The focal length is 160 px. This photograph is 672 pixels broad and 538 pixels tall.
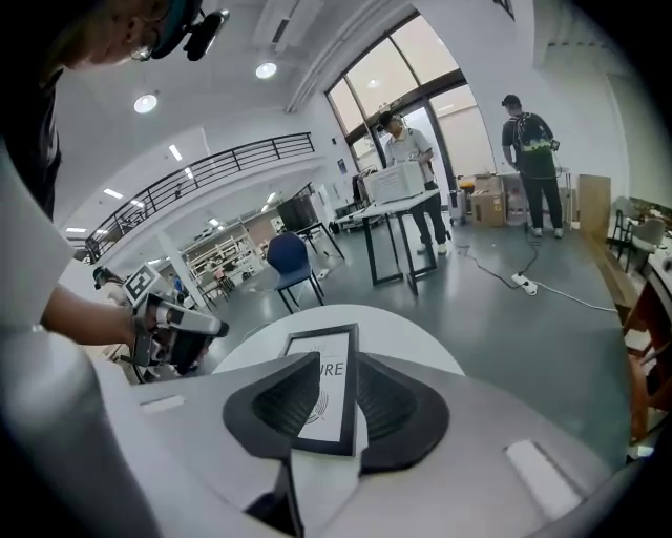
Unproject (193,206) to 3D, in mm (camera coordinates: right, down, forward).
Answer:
(-3692, -1738, 3191)

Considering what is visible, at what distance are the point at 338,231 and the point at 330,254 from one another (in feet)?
7.469

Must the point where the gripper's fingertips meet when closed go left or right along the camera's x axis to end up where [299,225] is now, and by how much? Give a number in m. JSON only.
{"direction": "left", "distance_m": 0.517}

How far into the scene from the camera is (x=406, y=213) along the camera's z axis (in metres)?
3.690

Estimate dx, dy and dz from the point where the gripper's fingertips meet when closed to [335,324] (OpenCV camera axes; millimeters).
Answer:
(10, 63, 238)

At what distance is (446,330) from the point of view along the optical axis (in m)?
0.873

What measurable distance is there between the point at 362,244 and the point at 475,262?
2.004 meters

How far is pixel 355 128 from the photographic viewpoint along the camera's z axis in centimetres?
350.5

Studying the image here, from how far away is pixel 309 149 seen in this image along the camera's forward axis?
180.58 inches

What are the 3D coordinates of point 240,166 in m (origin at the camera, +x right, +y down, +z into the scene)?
(-2.700, -3.076, 3.718)

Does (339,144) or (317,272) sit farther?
(339,144)

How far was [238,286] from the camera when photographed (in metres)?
4.098

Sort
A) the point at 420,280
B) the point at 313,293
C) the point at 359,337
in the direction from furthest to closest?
1. the point at 313,293
2. the point at 420,280
3. the point at 359,337

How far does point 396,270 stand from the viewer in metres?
1.748

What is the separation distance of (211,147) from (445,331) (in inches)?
256.94

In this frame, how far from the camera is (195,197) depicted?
3.107 m

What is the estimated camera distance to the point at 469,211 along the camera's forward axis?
2333 millimetres

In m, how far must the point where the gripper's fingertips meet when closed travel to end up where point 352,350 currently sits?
0.179

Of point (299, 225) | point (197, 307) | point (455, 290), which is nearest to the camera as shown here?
point (455, 290)

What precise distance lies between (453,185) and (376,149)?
2150 millimetres

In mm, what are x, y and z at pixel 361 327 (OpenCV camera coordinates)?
(56, 112, 310)

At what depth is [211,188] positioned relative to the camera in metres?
3.281

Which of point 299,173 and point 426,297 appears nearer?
point 426,297

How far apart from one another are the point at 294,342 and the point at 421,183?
4.688 ft

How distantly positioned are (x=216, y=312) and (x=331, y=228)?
4.159 meters

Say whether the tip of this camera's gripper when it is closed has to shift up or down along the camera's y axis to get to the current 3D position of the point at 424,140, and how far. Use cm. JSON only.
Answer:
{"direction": "up", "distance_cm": 134.5}
